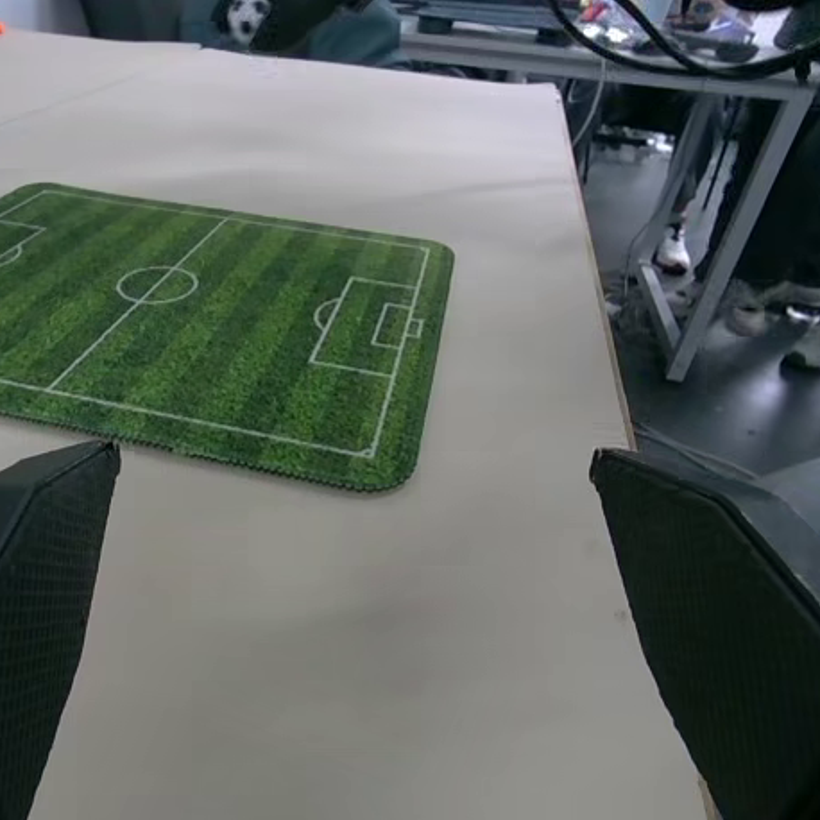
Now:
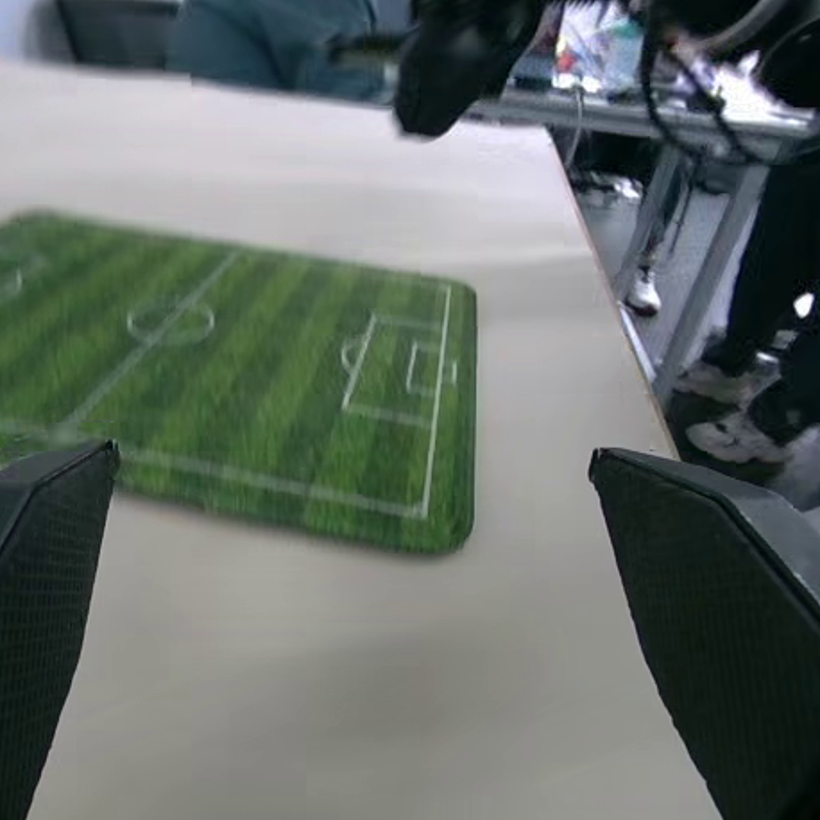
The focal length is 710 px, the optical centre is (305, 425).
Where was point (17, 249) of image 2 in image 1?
[19, 218]
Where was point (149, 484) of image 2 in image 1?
[125, 431]
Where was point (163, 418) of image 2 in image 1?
[142, 373]
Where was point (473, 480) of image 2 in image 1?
[423, 427]
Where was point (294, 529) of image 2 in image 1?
[251, 469]
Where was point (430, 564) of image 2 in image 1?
[373, 500]
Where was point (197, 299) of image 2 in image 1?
[184, 264]
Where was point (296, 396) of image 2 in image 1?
[267, 352]
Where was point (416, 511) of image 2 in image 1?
[364, 454]
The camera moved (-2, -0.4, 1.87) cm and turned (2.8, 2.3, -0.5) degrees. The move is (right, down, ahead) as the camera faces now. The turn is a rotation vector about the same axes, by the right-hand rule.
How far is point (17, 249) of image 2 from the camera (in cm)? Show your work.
Same point in image 1: (19, 218)
Lens distortion: small
Without the rotation = (19, 218) rotated by (-2.8, -2.3, 0.5) degrees = (-9, 249)
Disparity in x = -9 − 17 = -26 px
Pixels from centre = -9 − 305 = -314 px
Depth = (focal length × move right − pixels from centre × move ahead) / disparity = (710 × (-2) − (-314) × 1.87) / (-26) = (-1420 − (-587.18)) / (-26) = -832.82 / (-26) = 32.0 cm
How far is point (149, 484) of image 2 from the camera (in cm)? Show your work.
Same point in image 1: (125, 431)
Lens distortion: small
Without the rotation = (125, 431) rotated by (-2.8, -2.3, 0.5) degrees = (94, 464)
Disparity in x = 94 − 149 = -55 px
Pixels from centre = 94 − 305 = -211 px
Depth = (focal length × move right − pixels from centre × move ahead) / disparity = (710 × (-2) − (-211) × 1.87) / (-55) = (-1420 − (-394.57)) / (-55) = -1025.43 / (-55) = 18.6 cm
